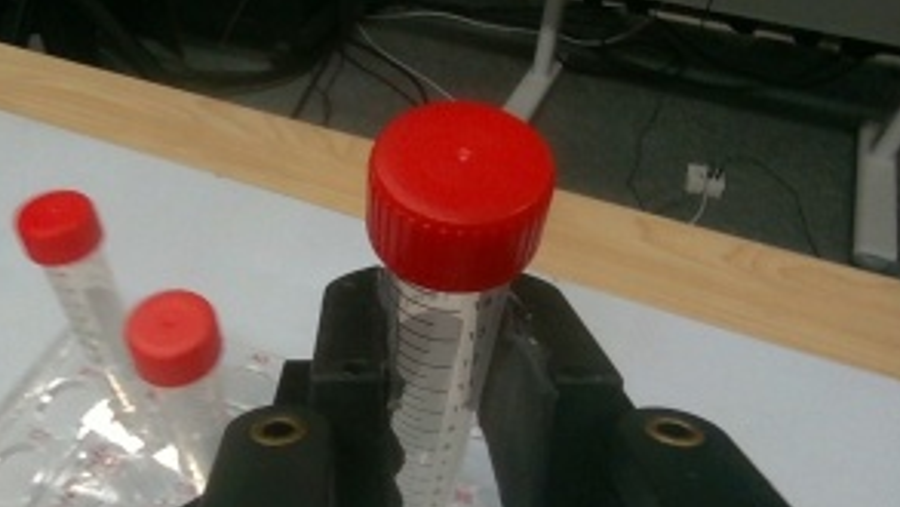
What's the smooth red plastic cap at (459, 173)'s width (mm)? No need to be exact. 16
